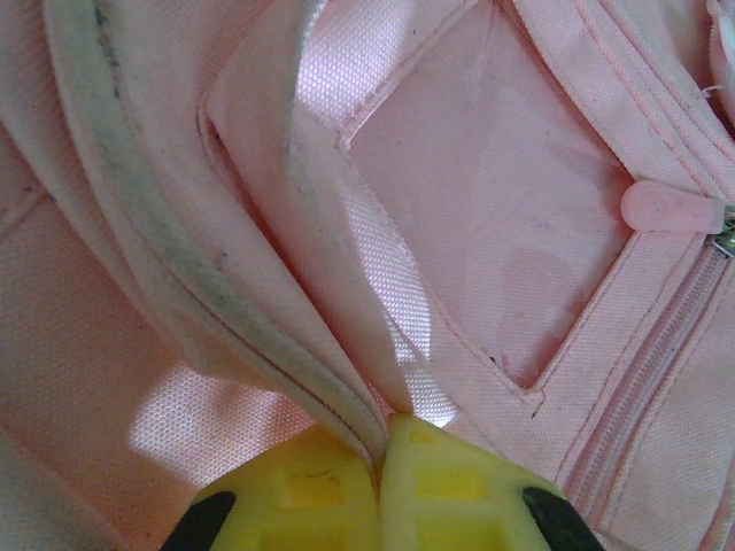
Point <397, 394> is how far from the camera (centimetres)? about 9.7 cm
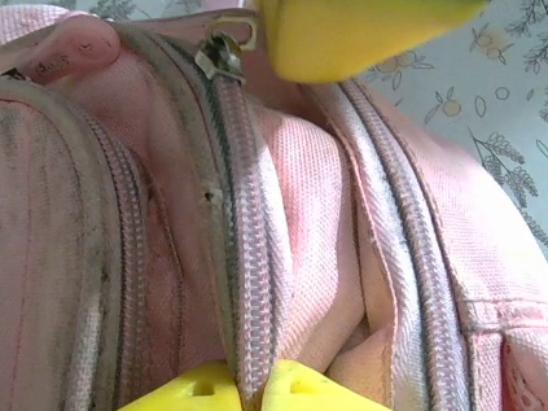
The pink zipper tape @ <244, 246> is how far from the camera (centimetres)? about 8.8 cm
